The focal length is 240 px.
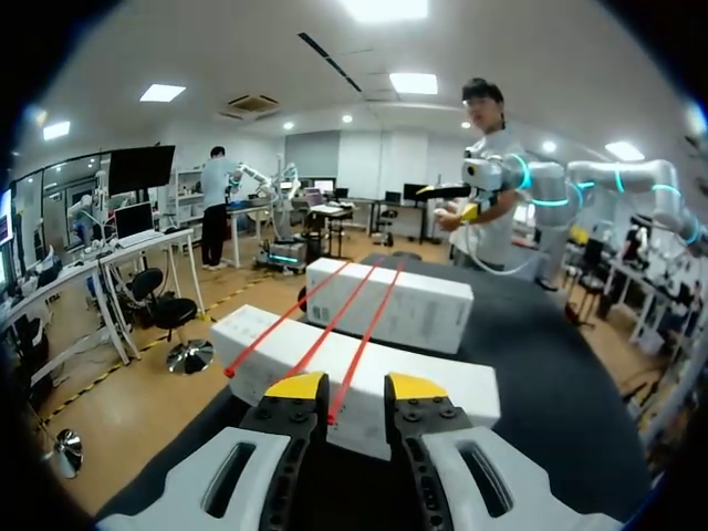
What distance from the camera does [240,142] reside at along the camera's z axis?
4.249 metres

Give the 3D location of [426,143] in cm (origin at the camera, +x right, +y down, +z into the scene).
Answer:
(142.3, -277.9, 429.8)

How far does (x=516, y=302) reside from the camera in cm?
56.8

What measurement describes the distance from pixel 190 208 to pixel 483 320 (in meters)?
4.709

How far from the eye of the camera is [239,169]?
2.241 metres

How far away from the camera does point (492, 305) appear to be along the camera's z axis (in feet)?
1.789

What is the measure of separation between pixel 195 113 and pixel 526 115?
562.4cm

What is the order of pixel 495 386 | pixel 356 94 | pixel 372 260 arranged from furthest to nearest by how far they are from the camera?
pixel 356 94
pixel 372 260
pixel 495 386

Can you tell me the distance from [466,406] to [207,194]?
3084 mm

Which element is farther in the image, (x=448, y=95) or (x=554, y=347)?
(x=448, y=95)

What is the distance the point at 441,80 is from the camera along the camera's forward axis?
83.77 inches

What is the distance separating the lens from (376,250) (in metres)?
4.000

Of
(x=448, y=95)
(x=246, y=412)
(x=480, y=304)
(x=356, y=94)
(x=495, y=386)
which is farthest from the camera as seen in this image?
(x=356, y=94)

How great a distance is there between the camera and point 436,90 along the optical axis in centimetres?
241.4

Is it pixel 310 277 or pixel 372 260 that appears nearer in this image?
pixel 310 277

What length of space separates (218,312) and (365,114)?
4.106m

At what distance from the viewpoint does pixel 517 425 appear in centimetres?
21.1

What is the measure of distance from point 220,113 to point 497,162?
4741mm

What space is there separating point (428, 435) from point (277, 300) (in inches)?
86.70

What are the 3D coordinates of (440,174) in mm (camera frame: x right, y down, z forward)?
(1747, -2141, 4512)

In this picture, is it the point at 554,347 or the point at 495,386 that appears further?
the point at 554,347

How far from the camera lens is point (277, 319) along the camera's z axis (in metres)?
0.239

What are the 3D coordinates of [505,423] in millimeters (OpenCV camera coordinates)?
(193, 199, 220)
